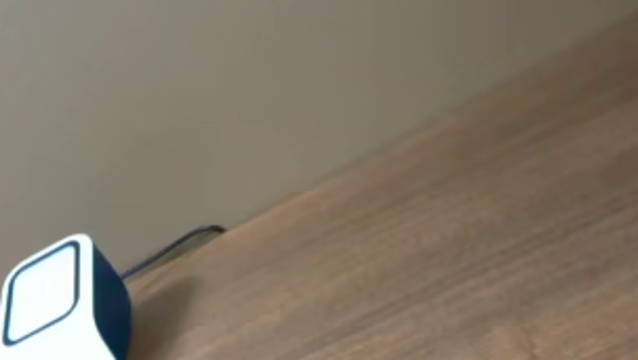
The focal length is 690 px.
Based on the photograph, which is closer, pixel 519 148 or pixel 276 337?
pixel 276 337

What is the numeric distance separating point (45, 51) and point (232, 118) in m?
0.167

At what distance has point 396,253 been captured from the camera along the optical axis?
474mm

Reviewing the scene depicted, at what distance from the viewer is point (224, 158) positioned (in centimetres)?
62.3

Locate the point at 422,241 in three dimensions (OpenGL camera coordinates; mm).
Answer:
(70, -42, -471)

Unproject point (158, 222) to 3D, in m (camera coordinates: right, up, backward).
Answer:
(-0.151, -0.039, -0.641)

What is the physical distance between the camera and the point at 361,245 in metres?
0.506

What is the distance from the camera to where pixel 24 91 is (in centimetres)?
57.8

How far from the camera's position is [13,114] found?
58.4 cm

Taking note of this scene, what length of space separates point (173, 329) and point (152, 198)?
0.141 metres

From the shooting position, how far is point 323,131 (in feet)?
2.041

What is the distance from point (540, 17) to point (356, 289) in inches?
12.17

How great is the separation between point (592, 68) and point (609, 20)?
80mm

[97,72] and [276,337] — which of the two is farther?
[97,72]

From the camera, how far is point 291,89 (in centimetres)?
60.3

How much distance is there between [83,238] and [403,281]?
0.274 meters

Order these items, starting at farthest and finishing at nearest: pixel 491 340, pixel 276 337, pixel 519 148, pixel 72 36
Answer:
1. pixel 72 36
2. pixel 519 148
3. pixel 276 337
4. pixel 491 340

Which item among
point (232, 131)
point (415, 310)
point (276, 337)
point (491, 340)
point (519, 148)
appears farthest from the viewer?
point (232, 131)

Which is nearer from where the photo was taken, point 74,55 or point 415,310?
point 415,310

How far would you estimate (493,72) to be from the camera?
61.7 centimetres

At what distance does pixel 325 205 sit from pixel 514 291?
234 mm

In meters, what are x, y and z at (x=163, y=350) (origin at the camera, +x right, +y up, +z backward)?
(-0.119, -0.130, -0.521)

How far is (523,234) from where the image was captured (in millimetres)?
421
